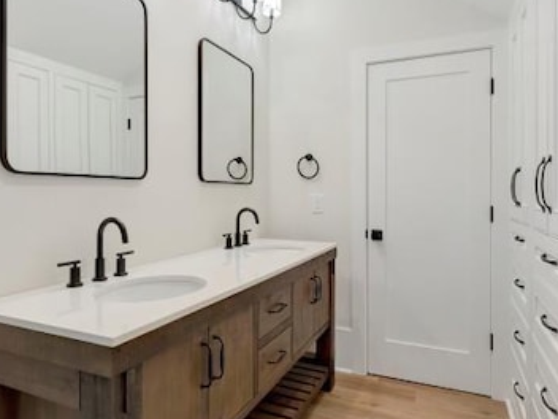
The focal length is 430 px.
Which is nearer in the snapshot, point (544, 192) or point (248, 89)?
point (544, 192)

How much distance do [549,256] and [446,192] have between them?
1163 mm

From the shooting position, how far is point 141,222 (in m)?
1.79

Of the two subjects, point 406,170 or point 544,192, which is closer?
point 544,192

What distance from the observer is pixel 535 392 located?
169cm

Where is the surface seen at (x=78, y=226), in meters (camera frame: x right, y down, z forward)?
(-0.71, 0.06, 1.48)

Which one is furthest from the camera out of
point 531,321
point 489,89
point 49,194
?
point 489,89

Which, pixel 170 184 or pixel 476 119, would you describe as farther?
pixel 476 119

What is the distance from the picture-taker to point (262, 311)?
1643 mm

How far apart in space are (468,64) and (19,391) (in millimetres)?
2663

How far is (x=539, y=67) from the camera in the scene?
165cm

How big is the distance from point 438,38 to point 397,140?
0.65m

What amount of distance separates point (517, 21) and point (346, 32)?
1018 mm

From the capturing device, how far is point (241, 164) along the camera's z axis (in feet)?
8.56

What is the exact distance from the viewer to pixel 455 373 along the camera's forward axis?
8.75ft

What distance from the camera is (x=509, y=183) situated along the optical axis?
2452 millimetres

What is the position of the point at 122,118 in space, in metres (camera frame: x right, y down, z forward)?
(-0.63, -0.37, 1.67)

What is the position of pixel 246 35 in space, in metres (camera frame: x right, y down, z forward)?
(-0.21, -1.11, 2.65)

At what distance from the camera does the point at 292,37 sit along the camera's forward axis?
2923 millimetres

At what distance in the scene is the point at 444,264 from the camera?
2.66 meters

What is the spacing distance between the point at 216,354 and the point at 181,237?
0.86 meters

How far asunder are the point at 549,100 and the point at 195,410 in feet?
5.01

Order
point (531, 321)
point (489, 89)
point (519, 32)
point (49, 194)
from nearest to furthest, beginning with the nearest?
point (49, 194), point (531, 321), point (519, 32), point (489, 89)
